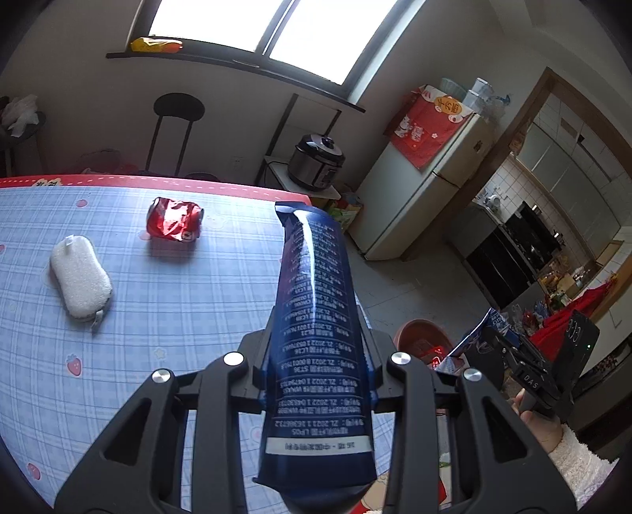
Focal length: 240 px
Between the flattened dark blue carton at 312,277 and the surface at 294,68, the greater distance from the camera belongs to the surface at 294,68.
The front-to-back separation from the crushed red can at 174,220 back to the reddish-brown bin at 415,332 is 22.2 cm.
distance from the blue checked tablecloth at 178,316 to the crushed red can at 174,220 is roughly 16.6 cm
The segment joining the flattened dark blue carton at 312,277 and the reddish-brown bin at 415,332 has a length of 58.0 cm.
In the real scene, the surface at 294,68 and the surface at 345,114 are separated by 46.5 cm, point to point.
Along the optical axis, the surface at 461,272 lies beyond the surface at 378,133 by 109.3 cm.
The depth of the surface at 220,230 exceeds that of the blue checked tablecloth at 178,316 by 14.5 cm.
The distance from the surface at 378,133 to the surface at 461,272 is 212.0 cm.
